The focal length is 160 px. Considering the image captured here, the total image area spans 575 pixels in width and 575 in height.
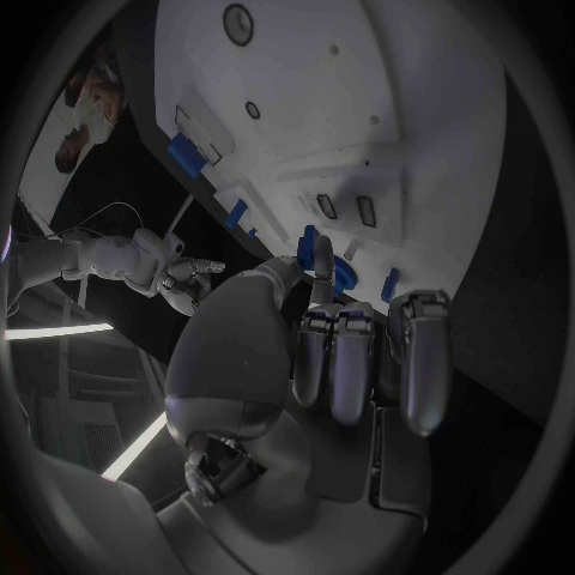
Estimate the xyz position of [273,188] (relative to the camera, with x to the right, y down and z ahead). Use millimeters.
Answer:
(-19, -92, 174)

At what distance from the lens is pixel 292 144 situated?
3.76 inches

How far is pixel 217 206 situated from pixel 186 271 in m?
0.230

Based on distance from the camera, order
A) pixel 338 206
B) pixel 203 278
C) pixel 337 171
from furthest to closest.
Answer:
pixel 203 278 > pixel 338 206 > pixel 337 171

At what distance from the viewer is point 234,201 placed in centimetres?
24.6

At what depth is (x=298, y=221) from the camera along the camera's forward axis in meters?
0.198

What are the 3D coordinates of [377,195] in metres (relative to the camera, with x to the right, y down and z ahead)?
(0.054, -0.046, 0.085)

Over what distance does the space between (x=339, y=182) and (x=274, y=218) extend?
5.84 inches

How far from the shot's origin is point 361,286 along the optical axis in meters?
0.226

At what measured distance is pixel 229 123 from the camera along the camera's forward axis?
12.0 cm

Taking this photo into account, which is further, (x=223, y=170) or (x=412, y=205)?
(x=223, y=170)

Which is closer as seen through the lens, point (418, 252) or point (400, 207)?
point (400, 207)

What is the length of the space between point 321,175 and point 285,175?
4.6 centimetres

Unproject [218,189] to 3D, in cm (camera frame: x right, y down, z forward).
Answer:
(-13.9, -15.4, 27.7)

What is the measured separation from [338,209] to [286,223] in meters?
0.115

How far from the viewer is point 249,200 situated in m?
0.208

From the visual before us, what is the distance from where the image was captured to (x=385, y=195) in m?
0.081

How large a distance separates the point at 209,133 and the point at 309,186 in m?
0.112

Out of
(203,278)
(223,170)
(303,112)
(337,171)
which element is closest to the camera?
(303,112)

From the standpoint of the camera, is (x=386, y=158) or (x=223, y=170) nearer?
(x=386, y=158)

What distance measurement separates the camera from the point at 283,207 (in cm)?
19.6

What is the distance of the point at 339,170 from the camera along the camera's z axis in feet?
0.317

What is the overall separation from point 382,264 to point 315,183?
0.094 metres
